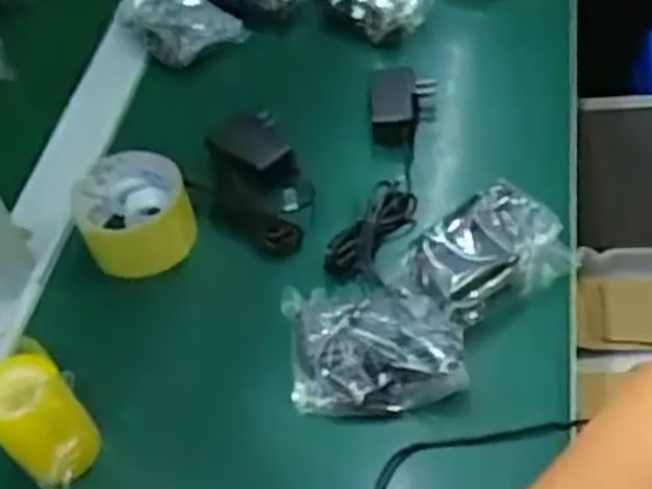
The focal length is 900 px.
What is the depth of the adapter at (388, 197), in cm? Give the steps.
Edges: (408, 67), (354, 279)
Physical size ≈ 18.3 cm
Apparent size = √((408 − 354)² + (279 − 67)²) = 219 px
Depth = focal length × physical size / apparent size = 900 × 18.3 / 219 = 75.2 cm
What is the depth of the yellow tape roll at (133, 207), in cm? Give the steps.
Edges: (133, 150), (133, 279)
Physical size ≈ 10.1 cm
Apparent size = 279 − 150 = 129 px
Depth = focal length × physical size / apparent size = 900 × 10.1 / 129 = 70.5 cm
